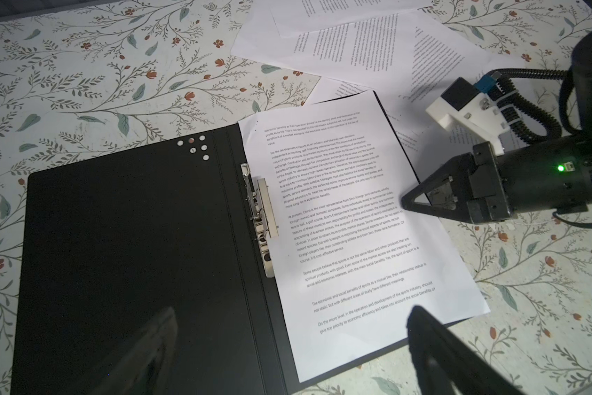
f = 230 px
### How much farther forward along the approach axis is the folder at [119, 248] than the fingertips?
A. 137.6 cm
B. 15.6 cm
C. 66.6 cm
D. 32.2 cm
B

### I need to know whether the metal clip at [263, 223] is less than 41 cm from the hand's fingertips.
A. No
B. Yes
B

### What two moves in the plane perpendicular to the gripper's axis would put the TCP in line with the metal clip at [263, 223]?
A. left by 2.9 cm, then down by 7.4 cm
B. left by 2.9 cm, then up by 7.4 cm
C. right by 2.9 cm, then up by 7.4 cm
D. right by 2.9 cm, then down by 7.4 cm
A

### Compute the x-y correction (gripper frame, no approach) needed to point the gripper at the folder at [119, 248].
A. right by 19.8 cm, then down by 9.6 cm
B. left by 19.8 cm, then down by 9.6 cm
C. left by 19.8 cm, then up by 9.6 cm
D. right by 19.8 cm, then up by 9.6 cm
B

